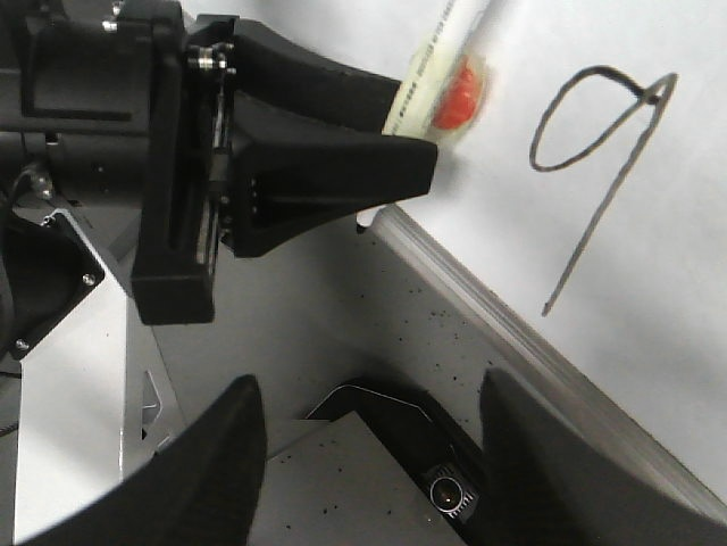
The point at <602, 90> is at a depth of 17.4cm.
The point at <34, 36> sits 16.4cm from the camera.
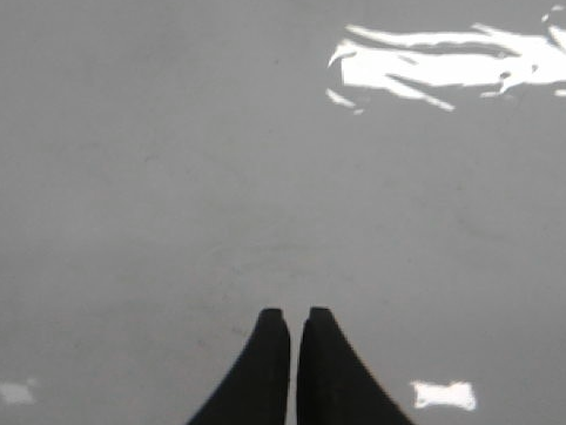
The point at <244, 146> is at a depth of 20.5cm.
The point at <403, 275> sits 19.3cm from the camera.
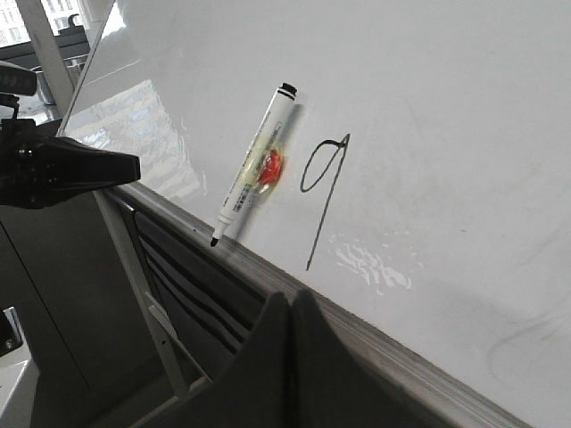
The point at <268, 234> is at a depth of 33.6cm.
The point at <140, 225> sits 54.1cm from the camera.
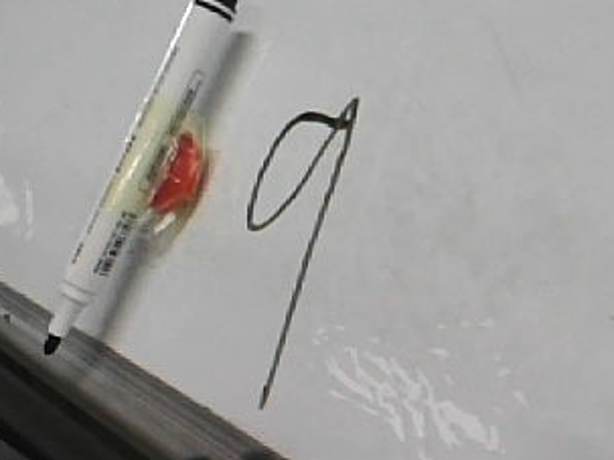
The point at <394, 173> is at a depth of 29.3cm.
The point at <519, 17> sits 28.1cm from the camera.
